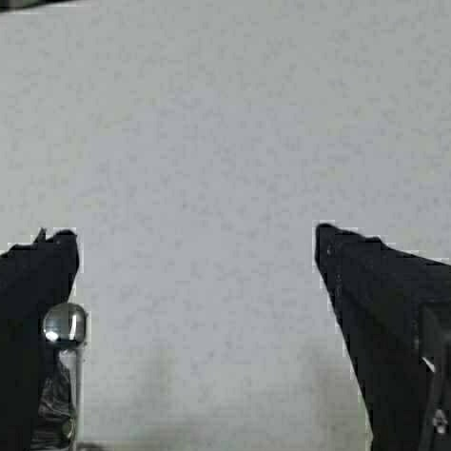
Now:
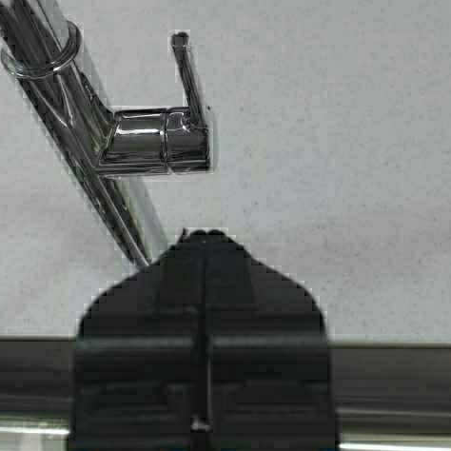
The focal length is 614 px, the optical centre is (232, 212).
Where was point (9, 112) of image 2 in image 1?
out of view
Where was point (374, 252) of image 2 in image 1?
out of view
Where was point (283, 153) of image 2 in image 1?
[144, 343]
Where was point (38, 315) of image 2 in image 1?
out of view
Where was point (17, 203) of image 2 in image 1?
out of view
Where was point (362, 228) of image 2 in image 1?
out of view
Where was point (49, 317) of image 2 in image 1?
out of view
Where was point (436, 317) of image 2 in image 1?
out of view
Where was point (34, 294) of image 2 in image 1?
out of view
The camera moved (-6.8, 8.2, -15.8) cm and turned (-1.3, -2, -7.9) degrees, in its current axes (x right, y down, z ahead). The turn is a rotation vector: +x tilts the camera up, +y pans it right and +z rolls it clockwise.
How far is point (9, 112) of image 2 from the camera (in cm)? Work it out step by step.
Same point in image 1: out of view, so can't triangulate
Depth ≈ 45.4 cm
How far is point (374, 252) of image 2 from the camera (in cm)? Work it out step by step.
Same point in image 1: out of view, so can't triangulate
Depth ≈ 36.1 cm
